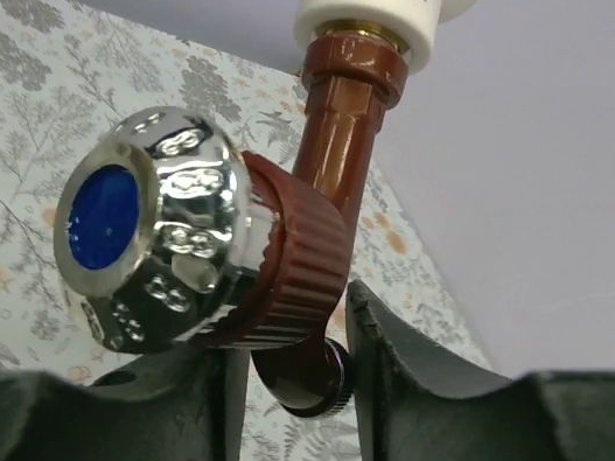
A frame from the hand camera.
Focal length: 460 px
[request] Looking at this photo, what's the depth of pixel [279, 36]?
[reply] 31.0 in
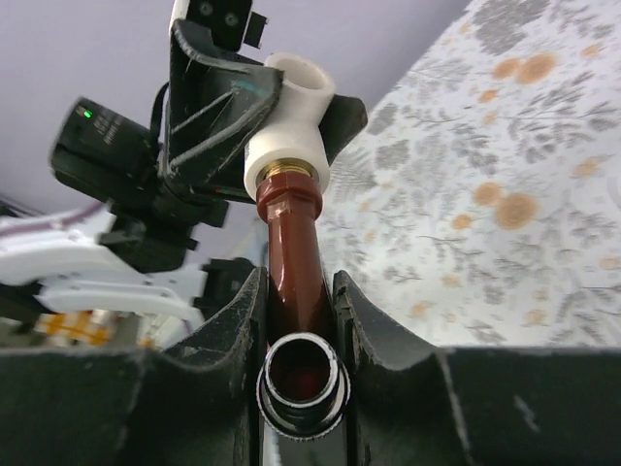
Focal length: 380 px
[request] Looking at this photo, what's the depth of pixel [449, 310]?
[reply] 14.7 in
